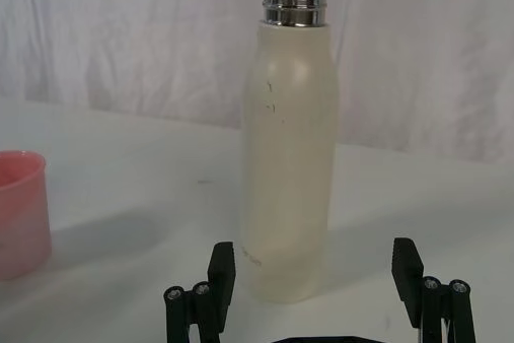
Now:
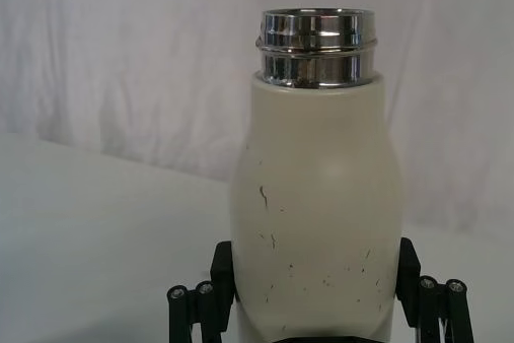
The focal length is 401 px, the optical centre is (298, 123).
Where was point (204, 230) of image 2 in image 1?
[192, 156]
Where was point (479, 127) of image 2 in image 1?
[405, 68]
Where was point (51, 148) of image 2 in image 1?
[46, 106]
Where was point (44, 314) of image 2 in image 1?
[79, 207]
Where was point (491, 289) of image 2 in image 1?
[410, 181]
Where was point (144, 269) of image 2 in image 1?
[149, 180]
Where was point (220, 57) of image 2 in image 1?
[194, 20]
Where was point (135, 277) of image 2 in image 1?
[143, 185]
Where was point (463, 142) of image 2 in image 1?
[394, 81]
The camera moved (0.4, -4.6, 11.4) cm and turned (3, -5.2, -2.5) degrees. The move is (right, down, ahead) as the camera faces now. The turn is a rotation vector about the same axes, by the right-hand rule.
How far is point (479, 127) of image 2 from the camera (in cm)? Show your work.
In image 1: (405, 68)
Lens distortion: small
With the camera's turn undone = (405, 68) rotated by (-3, 5.2, 2.5) degrees = (446, 94)
Disparity in x = 446 − 479 = -33 px
Pixels from centre = 446 − 298 = 148 px
Depth = (focal length × move right − pixels from centre × move ahead) ÷ disparity = (401 × 0.4 − 148 × 11.4) ÷ (-33) = (160.4 − 1687.2) ÷ (-33) = -1526.8 ÷ (-33) = 46.3 cm
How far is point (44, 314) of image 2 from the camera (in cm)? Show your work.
In image 1: (79, 207)
Lens distortion: small
With the camera's turn undone = (79, 207) rotated by (-3, 5.2, 2.5) degrees = (118, 216)
Disparity in y = 216 − 314 = -98 px
Pixels from centre = 216 − 123 = 93 px
Depth = (focal length × move down − pixels from centre × move ahead) ÷ disparity = (401 × (-4.6) − 93 × 11.4) ÷ (-98) = (-1844.6 − 1060.2) ÷ (-98) = -2904.8 ÷ (-98) = 29.6 cm
